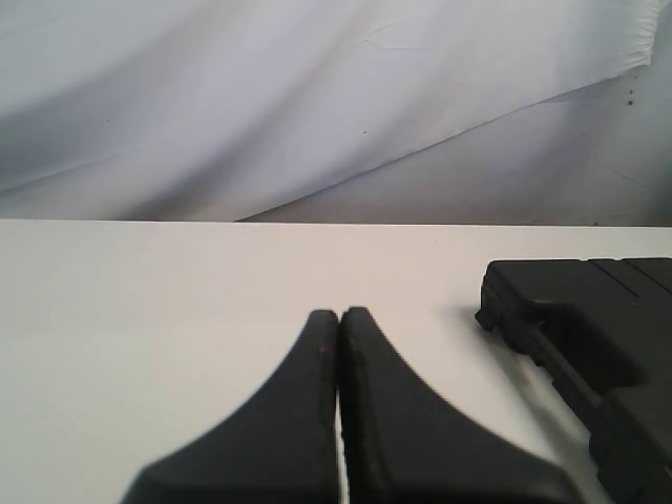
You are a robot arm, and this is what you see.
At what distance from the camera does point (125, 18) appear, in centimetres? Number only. 76.9
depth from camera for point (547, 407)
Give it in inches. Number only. 15.9
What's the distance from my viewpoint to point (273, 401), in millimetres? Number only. 77
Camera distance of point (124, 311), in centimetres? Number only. 49.2
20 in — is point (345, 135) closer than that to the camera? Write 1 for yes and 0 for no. 0
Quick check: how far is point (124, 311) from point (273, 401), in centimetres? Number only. 45.8
